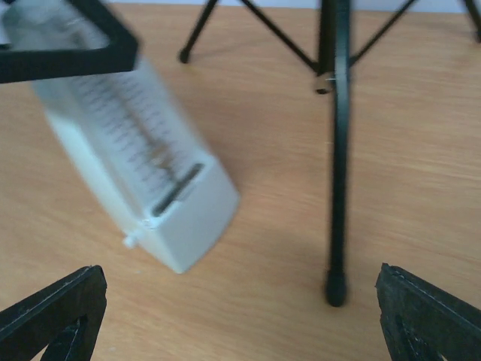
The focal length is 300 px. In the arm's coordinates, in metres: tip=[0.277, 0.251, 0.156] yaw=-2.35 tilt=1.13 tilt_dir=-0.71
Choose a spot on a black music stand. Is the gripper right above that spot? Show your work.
Black music stand: at (334, 62)
Going straight down, the gripper lands at: (272, 354)
Error right in the image ≈ 0.059 m
Error up in the image ≈ 0.142 m
Image right, in the arm's axes = (cos(yaw), sin(yaw)) = (cos(-2.35), sin(-2.35)) = (-0.703, -0.711)
Image up, in the arm's axes = (-sin(yaw), cos(yaw)) = (0.711, -0.703)
Move = error right · image right + error up · image up = 0.059 · (-0.703, -0.711) + 0.142 · (0.711, -0.703) = (0.059, -0.142) m
Goal = tip + move = (0.277, 0.251) + (0.059, -0.142) = (0.336, 0.109) m
Distance to move = √(0.059² + (-0.142)²) = 0.154 m
Lined up (within 0.02 m)? 0.154 ≥ 0.02, so no
